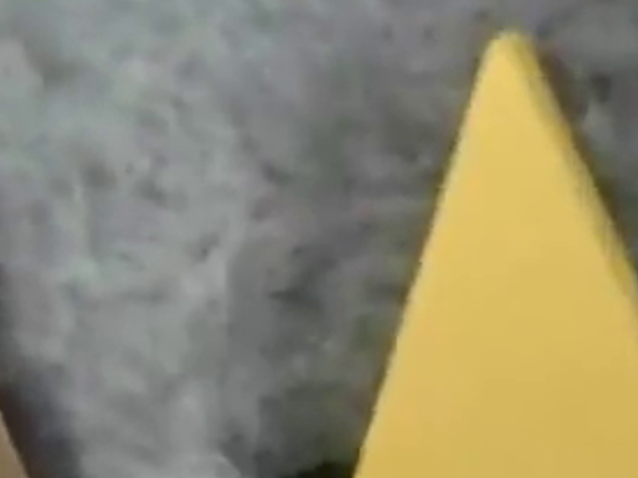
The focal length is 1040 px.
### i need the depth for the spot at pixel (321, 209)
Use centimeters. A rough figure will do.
11cm.

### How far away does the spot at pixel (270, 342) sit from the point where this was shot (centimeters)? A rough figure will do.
11cm.

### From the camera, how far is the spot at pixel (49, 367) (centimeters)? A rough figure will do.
12cm.

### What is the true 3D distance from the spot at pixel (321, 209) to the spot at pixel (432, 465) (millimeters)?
29mm.

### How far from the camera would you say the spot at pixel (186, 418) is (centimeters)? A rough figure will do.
12cm.

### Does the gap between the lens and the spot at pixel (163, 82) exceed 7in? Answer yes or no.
No.

